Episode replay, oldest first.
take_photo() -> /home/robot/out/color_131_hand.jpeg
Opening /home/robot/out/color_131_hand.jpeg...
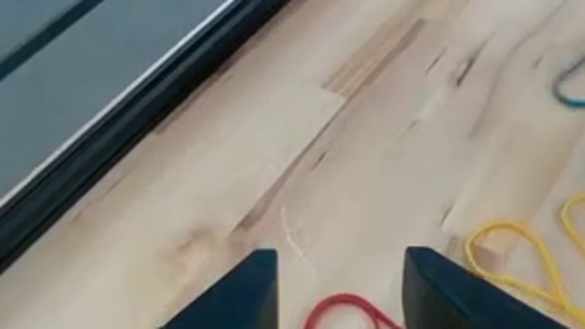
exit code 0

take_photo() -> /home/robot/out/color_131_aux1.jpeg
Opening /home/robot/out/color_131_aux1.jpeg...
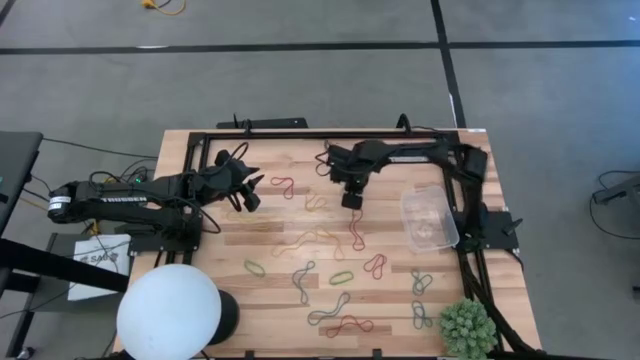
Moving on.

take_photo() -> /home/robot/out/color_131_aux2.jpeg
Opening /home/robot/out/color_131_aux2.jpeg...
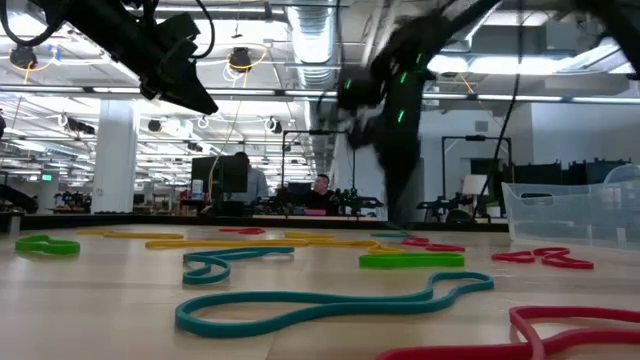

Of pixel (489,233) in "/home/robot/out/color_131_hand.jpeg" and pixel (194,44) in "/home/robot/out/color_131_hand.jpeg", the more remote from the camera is pixel (194,44) in "/home/robot/out/color_131_hand.jpeg".
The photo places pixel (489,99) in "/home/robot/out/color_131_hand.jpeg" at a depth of 38.2 centimeters.
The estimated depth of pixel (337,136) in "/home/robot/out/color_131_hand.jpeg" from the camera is 37.9 centimeters.
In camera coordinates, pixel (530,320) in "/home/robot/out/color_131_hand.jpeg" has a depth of 7.7 centimeters.
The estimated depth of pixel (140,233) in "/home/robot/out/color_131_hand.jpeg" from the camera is 35.4 centimeters.
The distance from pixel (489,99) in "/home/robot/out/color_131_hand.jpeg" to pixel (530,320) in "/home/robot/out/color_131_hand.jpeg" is 32.3 centimeters.
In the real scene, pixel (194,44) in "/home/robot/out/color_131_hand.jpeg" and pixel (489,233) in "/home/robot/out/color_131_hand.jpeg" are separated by 23.0 centimeters, point to point.
